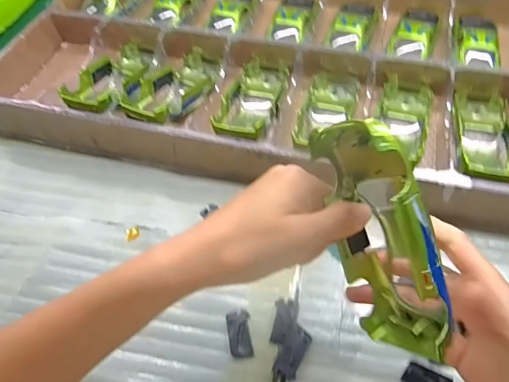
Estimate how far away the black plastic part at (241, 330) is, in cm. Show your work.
Edges: (236, 309), (242, 358)
Actual size ~ 3.9 cm
Apparent size = sqrt((242 - 236)**2 + (358 - 309)**2) = 49 px
Focal length ~ 420 px
Distance from the camera = focal length * actual size / apparent size = 420 * 3.9 / 49 = 33.4 cm
